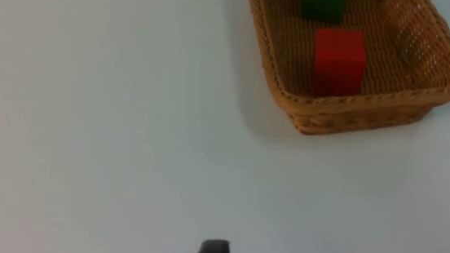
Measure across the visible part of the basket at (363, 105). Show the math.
Real size ≈ 20.0 cm
Edge pixels: (259, 49), (437, 11)
Size in the image = √((437 − 259)² + (49 − 11)²) = 182 px
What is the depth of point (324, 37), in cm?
51.6
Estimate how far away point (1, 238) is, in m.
0.44
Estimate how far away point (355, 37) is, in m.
0.52
